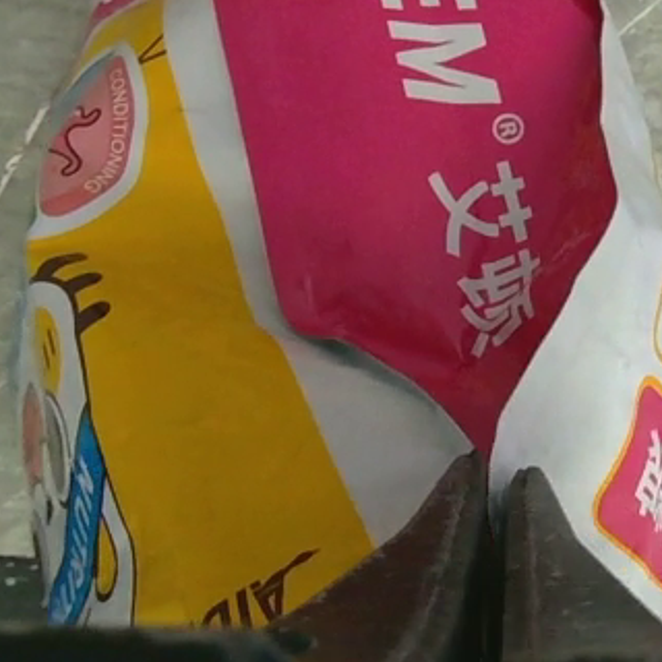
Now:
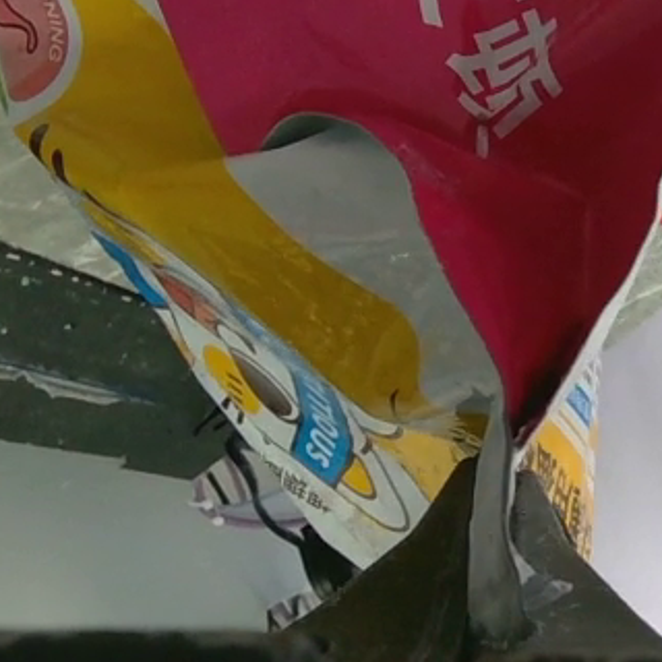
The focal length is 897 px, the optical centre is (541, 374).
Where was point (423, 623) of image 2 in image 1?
on the gripper
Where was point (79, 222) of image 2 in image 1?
[41, 519]
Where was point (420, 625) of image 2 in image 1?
on the gripper
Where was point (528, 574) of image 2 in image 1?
on the gripper
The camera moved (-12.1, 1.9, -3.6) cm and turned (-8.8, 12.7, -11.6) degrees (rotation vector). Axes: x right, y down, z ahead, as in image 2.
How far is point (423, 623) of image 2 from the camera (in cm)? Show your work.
In image 1: it moves with the camera, so can't triangulate
Depth ≈ 8.1 cm
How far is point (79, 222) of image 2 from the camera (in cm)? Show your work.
In image 1: (41, 519)
Lens distortion: small
Without the rotation = (41, 519) rotated by (8.8, -12.7, 11.6) degrees = (-266, 250)
Shift in x = -266 - 79 = -345 px
Pixels from centre = -266 - 541 = -807 px
Depth = (focal length × move right - pixels from centre × move ahead) / shift = (897 × (-12.1) - (-807) × (-3.6)) / (-345) = (-10853.7 - 2905.2) / (-345) = -13758.9 / (-345) = 39.9 cm
